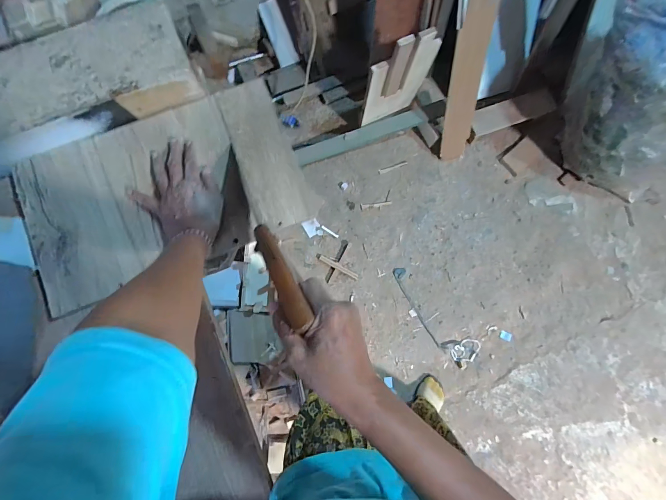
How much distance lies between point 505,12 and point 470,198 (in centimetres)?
65.2

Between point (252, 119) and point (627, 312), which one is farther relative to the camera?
point (627, 312)

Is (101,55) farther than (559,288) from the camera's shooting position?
No

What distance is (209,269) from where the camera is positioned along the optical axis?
0.453 meters

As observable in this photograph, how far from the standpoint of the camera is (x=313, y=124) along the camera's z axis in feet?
4.339

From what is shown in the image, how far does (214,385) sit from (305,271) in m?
0.792

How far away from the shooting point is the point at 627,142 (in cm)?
103.1

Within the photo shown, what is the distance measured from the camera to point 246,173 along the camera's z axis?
456 mm

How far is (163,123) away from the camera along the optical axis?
465 mm

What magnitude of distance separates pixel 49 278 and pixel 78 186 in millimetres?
130

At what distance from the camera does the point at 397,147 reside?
4.231 ft

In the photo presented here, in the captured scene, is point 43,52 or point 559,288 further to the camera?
point 559,288

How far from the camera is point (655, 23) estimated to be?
0.805 m

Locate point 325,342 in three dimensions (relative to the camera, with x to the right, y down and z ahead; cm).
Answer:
(-0.6, 7.2, 25.1)

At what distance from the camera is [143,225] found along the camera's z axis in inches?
17.33

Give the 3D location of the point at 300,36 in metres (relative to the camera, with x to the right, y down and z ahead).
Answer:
(-0.119, -0.780, 1.178)

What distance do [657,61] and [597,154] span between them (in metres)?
0.342

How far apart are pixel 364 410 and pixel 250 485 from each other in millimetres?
260

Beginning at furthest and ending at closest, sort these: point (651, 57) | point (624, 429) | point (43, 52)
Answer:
point (624, 429), point (651, 57), point (43, 52)

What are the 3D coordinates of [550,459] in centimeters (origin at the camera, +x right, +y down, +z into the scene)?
(73.6, 70.8, 109.0)

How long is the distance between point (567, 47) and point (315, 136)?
3.187ft

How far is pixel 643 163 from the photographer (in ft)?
3.549

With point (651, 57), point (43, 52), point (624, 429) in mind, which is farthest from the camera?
point (624, 429)
